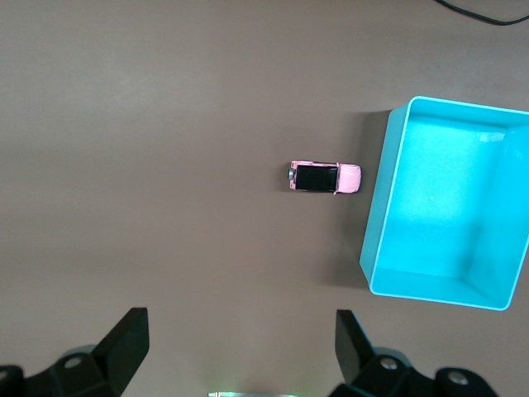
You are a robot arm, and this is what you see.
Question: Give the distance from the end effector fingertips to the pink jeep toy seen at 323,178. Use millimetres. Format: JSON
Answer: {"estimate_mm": 413}

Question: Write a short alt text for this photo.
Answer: A small pink toy vehicle sits beside a bright blue bin on a plain grayish-brown surface, with two black gripper fingers at the bottom.

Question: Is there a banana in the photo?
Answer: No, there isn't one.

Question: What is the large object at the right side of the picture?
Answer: It is an open, empty bright blue plastic bin.

